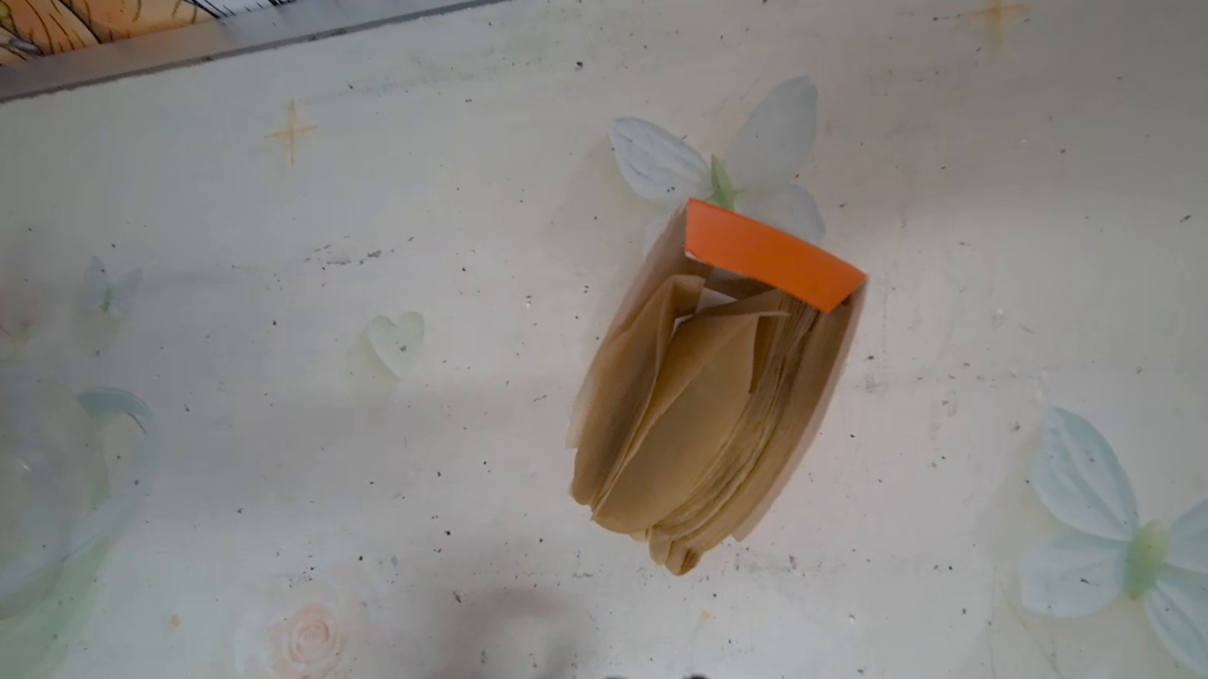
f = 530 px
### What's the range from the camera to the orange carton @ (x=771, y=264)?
150 mm

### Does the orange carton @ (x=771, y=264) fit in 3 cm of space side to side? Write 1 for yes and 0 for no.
0

